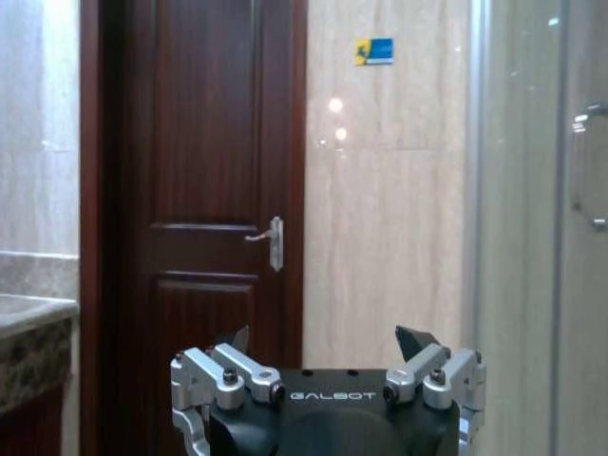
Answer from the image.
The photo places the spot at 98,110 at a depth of 1.125 meters.
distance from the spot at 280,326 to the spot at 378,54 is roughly 0.805 meters
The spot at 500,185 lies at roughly 0.948 meters from the camera.
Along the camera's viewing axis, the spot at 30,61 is 1.177 meters out.
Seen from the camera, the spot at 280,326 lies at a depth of 1.172 meters.
